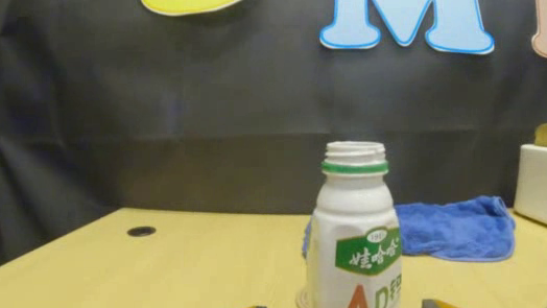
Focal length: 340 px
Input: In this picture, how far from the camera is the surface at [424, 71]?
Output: 642 millimetres
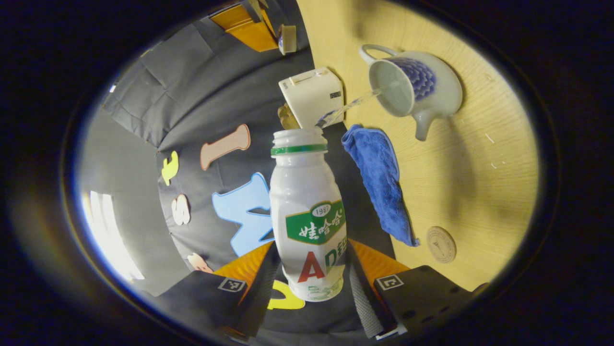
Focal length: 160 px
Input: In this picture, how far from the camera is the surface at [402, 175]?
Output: 301 millimetres
